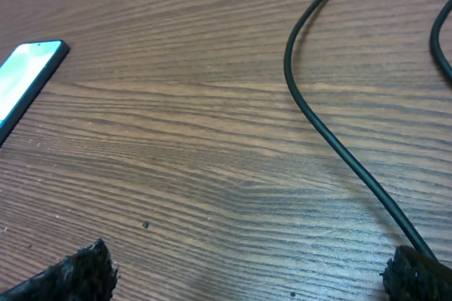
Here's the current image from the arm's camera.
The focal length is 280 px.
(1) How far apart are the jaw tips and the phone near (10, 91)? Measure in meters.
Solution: Estimated at 0.308 m.
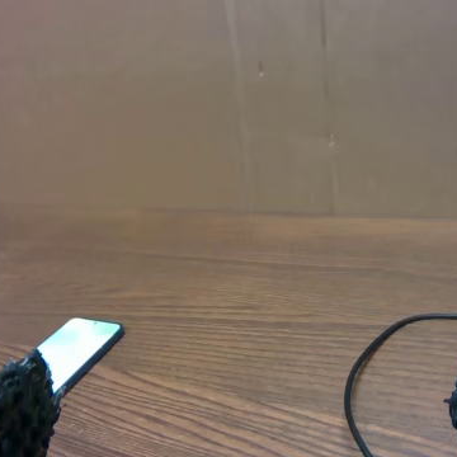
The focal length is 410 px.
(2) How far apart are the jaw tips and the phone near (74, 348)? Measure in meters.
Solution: Estimated at 0.379 m.
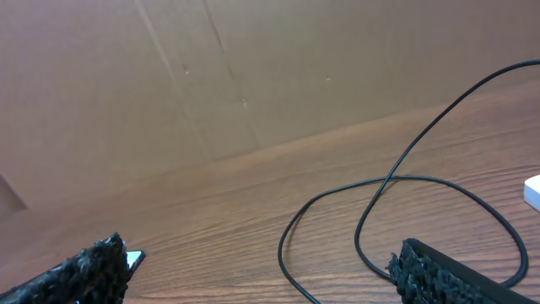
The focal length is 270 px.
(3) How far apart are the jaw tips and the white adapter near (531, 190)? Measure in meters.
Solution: Estimated at 0.327 m.
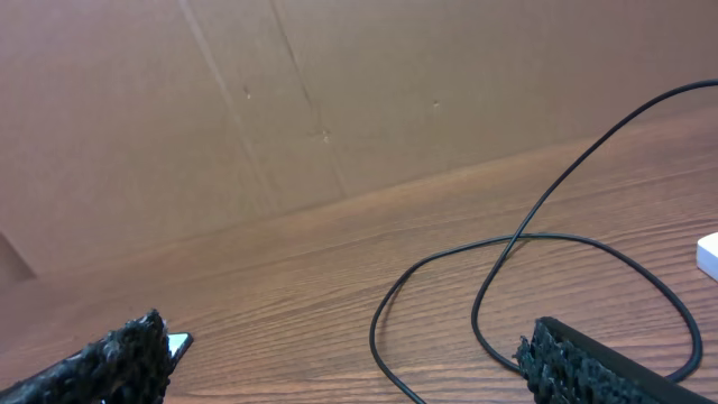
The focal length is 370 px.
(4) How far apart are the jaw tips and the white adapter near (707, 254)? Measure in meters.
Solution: Estimated at 0.328 m.
